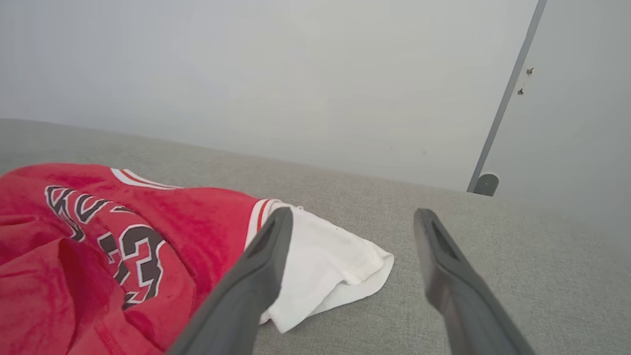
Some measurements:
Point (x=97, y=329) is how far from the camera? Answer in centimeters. 20.2 cm
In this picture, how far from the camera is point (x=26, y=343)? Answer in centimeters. 21.6 cm
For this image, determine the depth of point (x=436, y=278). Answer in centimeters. 8.0 cm
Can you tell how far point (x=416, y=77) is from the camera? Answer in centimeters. 50.9 cm
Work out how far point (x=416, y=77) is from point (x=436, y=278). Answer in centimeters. 49.2 cm
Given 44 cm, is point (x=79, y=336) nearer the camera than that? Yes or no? yes
